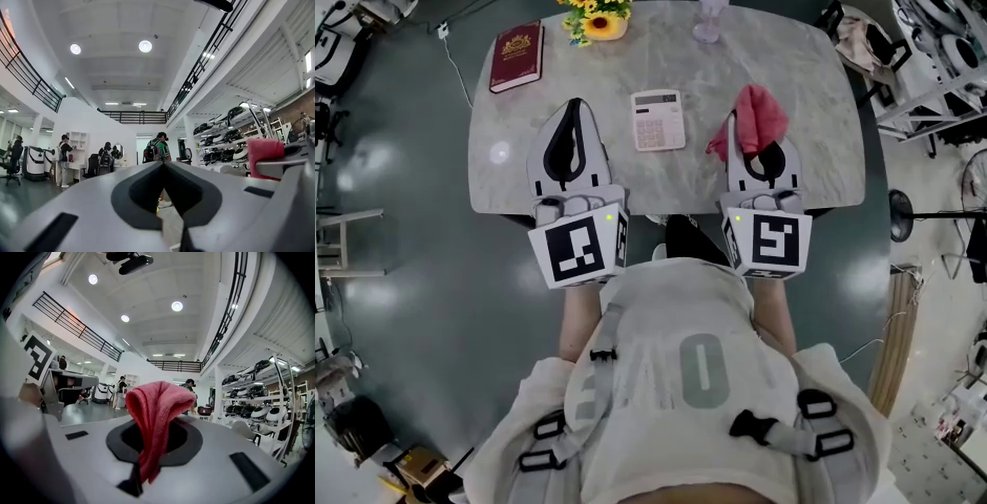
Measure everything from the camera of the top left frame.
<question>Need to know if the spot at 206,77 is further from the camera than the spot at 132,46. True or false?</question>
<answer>False</answer>
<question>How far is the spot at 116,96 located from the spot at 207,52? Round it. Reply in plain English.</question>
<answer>Going straight from the spot at 116,96 to the spot at 207,52 covers 6.3m.</answer>
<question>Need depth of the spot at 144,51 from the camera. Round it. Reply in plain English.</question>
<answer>The range from the camera to the spot at 144,51 is 2.9m.</answer>
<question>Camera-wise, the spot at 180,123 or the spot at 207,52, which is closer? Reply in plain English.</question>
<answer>Of the spot at 180,123 and the spot at 207,52, the shallower in depth is the spot at 207,52.</answer>
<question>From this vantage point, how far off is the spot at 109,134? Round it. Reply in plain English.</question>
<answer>From the lens, the spot at 109,134 is about 3.3m away.</answer>
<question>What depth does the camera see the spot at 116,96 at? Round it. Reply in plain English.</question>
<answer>In this image, the depth of the spot at 116,96 is roughly 6.3m.</answer>
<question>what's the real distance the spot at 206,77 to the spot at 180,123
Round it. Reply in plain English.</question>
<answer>Taking depth into account, the spot at 206,77 and the spot at 180,123 are 2.7m apart.</answer>
